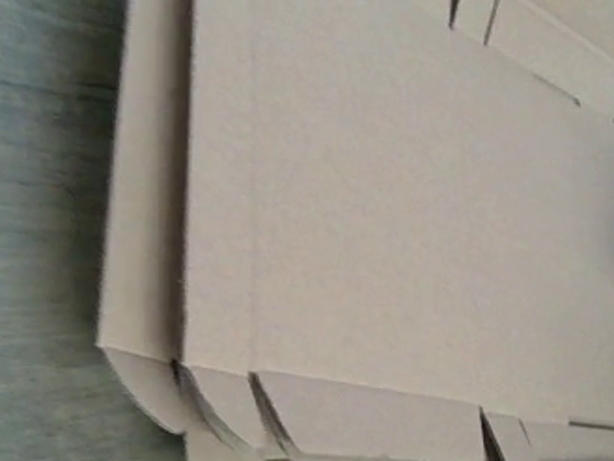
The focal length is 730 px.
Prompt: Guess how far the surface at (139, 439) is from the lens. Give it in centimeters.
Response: 23 cm.

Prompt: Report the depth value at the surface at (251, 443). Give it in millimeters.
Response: 210 mm.

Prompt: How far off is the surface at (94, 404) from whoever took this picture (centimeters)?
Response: 22 cm.

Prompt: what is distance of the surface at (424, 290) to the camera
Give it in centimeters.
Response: 31 cm.

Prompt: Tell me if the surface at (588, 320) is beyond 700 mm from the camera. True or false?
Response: False.

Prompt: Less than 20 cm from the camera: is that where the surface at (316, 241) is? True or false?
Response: False.

